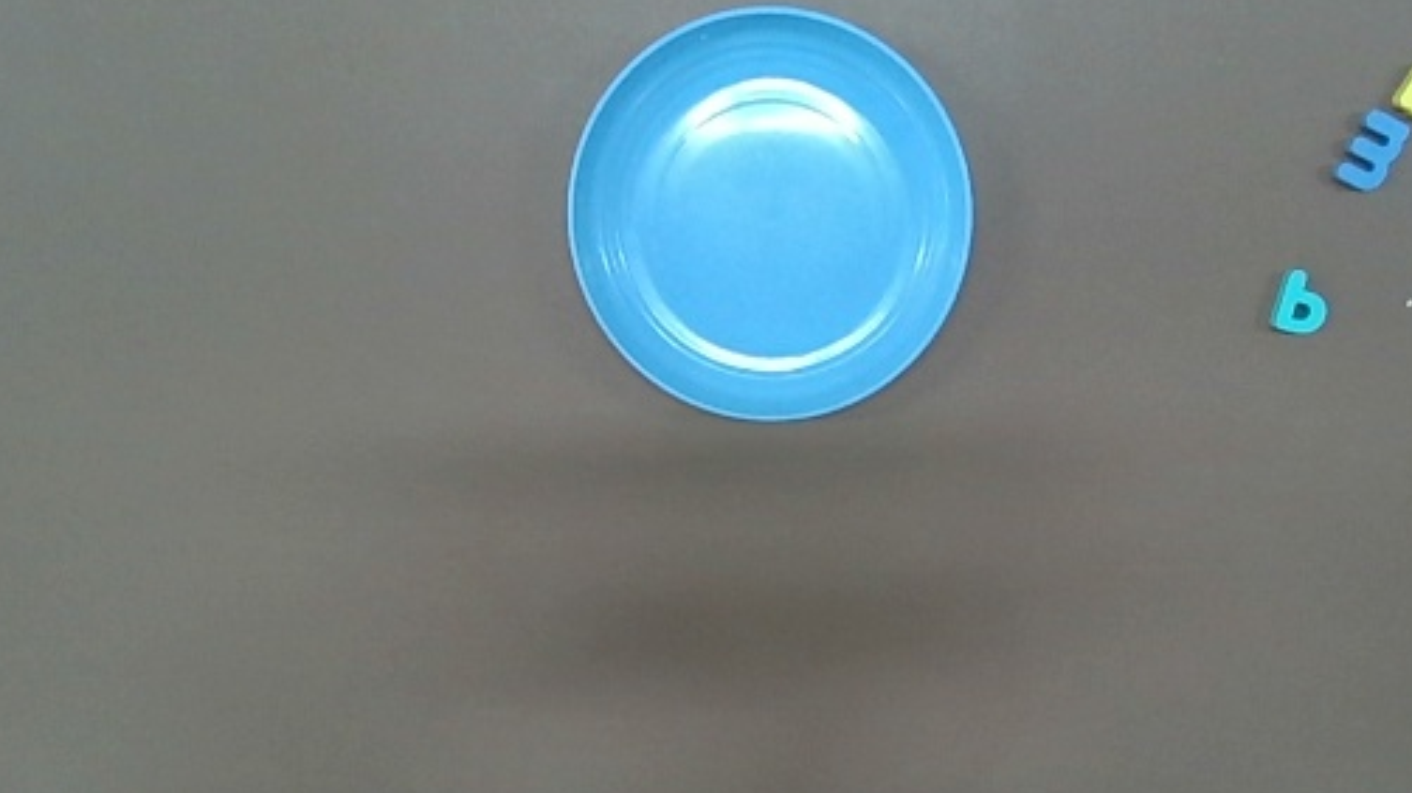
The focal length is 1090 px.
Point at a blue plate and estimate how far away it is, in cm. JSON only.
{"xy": [766, 178], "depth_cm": 54.4}
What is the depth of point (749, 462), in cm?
58.9
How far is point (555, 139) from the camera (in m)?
0.543
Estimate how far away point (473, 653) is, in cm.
61.6
